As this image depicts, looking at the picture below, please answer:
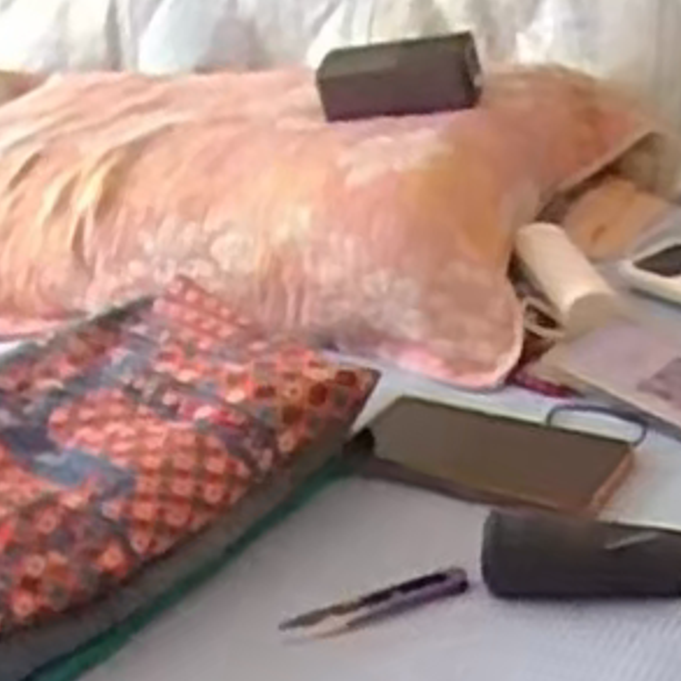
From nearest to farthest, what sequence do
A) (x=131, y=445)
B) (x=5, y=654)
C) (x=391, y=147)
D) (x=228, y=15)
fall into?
(x=5, y=654)
(x=131, y=445)
(x=391, y=147)
(x=228, y=15)

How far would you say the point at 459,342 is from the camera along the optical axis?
3.191 ft

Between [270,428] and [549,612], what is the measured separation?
0.187 m

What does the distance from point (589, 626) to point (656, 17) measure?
666 millimetres

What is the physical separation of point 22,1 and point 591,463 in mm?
1040

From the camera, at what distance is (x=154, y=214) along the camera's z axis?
111.4 cm

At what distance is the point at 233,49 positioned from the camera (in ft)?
5.087

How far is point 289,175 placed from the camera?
110.4 cm

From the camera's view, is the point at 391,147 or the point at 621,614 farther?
the point at 391,147

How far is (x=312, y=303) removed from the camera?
103.6 cm

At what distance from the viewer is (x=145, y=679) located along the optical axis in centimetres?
71.7

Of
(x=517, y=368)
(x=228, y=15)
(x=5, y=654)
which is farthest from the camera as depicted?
(x=228, y=15)

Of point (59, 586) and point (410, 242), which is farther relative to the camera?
point (410, 242)

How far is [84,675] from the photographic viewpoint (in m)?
0.728

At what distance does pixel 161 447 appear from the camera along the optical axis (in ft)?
2.591

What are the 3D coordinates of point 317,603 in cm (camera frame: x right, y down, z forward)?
(-1.2, 13.9, 75.8)

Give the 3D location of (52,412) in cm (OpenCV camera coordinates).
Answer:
(-16.9, 4.2, 83.1)

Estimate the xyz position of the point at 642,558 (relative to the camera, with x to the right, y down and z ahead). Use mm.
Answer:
(153, 110, 726)

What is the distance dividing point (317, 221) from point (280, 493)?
29.6 cm

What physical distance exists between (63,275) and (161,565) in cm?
43.8

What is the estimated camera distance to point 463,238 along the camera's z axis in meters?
1.067

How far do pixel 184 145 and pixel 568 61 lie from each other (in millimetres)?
368

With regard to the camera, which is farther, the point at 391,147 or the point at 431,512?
the point at 391,147
